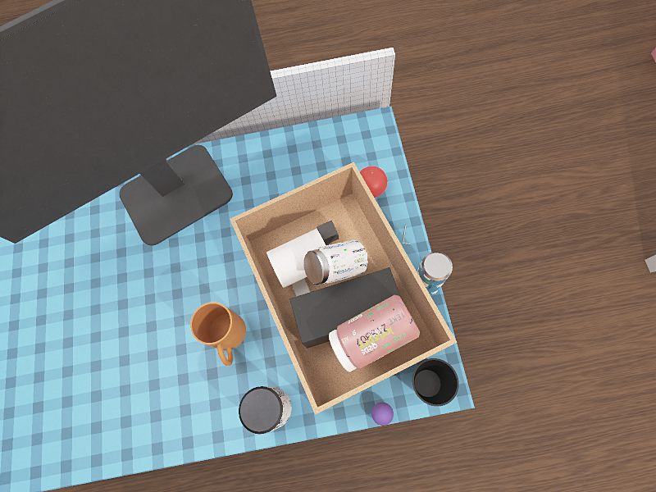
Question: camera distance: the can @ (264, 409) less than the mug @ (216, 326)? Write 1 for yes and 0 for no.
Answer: 1

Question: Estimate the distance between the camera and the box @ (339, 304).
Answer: 31 inches

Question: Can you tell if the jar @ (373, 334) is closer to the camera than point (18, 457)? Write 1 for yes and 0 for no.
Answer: 1

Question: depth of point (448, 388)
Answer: 30 inches

